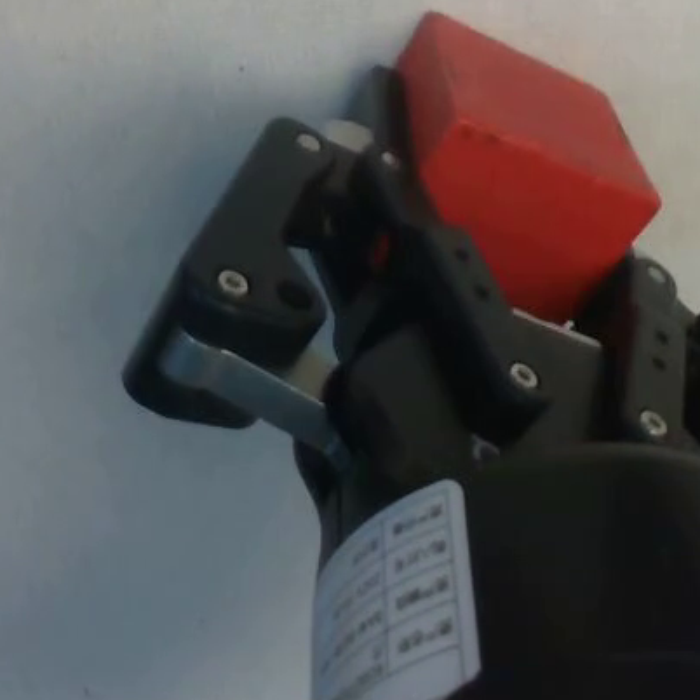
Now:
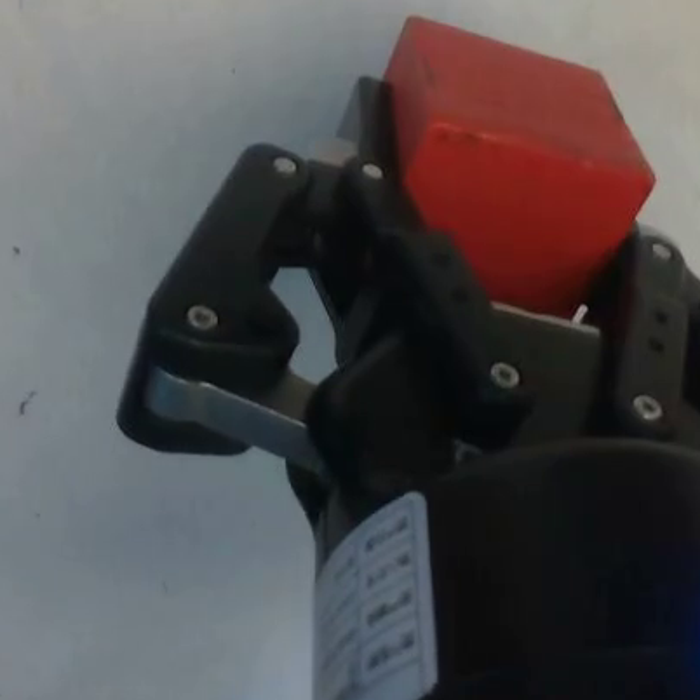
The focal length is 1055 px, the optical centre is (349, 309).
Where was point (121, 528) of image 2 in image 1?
[33, 626]
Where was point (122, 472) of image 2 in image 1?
[41, 563]
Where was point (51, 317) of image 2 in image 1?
out of view
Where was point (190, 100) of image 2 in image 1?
[177, 106]
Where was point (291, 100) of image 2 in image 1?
[313, 112]
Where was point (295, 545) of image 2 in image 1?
[250, 640]
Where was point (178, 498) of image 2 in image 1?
[110, 591]
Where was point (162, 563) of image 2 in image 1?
[83, 663]
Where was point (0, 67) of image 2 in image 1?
out of view
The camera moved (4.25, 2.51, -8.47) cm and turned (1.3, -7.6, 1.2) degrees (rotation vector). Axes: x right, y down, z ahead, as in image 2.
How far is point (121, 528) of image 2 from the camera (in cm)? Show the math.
Match in image 1: (33, 626)
Lens distortion: small
With the camera's turn undone = (33, 626) rotated by (-1.3, 7.6, -1.2) degrees = (186, 647)
Disparity in y = 647 - 528 = 119 px
Pixels from centre = 647 - 309 = 338 px
Depth = (focal length * move down - pixels from centre * move ahead) / disparity = (1055 * 2.51 - 338 * (-8.47)) / 119 = (2648.05 - (-2862.86)) / 119 = 5510.91 / 119 = 46.3 cm
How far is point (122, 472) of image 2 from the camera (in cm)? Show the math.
Match in image 1: (41, 563)
Lens distortion: small
With the camera's turn undone = (41, 563) rotated by (-1.3, 7.6, -1.2) degrees = (192, 586)
Disparity in y = 586 - 472 = 114 px
Pixels from centre = 586 - 309 = 277 px
Depth = (focal length * move down - pixels from centre * move ahead) / disparity = (1055 * 2.51 - 277 * (-8.47)) / 114 = (2648.05 - (-2346.19)) / 114 = 4994.24 / 114 = 43.8 cm
